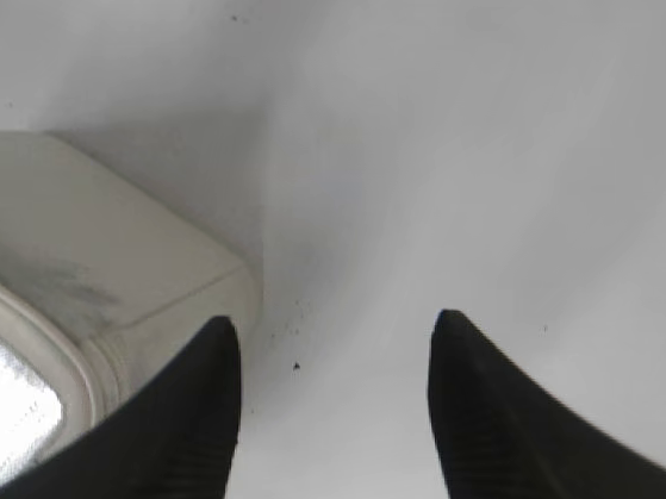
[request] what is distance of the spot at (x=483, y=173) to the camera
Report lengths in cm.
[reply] 25.6 cm
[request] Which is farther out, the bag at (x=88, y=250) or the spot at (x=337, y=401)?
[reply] the spot at (x=337, y=401)
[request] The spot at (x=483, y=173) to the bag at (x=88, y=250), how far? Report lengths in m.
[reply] 0.167 m
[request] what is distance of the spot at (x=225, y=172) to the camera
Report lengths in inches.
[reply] 11.3 in
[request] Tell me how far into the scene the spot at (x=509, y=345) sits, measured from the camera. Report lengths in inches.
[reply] 10.3 in
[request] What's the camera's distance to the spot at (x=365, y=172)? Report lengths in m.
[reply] 0.270 m
